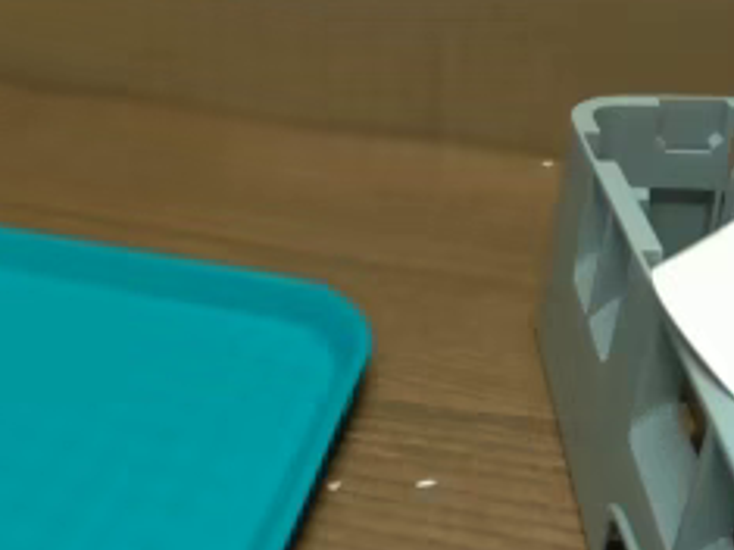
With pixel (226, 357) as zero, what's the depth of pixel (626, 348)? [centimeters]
-10.3 centimeters.
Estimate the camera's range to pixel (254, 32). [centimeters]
64.9 centimeters.
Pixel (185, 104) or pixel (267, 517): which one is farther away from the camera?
Pixel (185, 104).
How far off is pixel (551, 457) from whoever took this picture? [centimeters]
40.3 centimeters.
